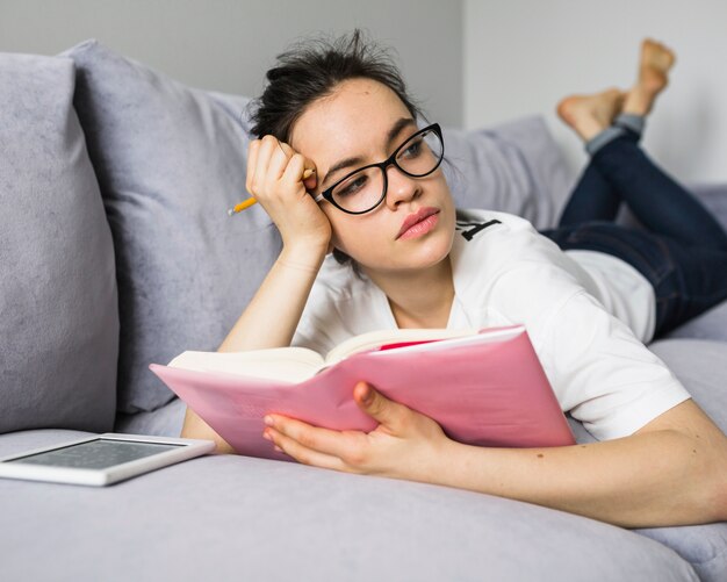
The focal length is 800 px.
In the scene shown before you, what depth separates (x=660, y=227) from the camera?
2.01m

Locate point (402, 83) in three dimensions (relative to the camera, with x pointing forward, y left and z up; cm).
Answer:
(131, -6, 34)

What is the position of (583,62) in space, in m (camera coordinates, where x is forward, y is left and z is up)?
(2.69, -0.74, 0.77)

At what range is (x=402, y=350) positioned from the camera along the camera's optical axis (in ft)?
2.25

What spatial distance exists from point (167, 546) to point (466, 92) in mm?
2549

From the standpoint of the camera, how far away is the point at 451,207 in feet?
3.66

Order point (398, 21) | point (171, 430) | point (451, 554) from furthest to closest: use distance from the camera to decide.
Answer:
point (398, 21) > point (171, 430) > point (451, 554)

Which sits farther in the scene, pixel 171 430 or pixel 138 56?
pixel 138 56

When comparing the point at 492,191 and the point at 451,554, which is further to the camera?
the point at 492,191

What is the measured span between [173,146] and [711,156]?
1843 millimetres

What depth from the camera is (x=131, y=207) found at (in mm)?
1282

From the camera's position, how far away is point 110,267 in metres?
1.17

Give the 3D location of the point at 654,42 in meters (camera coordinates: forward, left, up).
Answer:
(2.26, -0.82, 0.70)

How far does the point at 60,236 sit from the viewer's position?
42.2 inches

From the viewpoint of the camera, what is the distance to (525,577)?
61 centimetres

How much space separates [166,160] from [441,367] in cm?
77

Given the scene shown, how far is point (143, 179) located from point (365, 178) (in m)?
0.42

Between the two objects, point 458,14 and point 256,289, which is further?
point 458,14

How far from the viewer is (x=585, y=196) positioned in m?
2.12

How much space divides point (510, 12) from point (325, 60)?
72.3 inches

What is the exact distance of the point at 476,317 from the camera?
113 centimetres

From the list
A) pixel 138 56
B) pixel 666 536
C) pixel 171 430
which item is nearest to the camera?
pixel 666 536

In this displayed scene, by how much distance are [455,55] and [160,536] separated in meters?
2.49
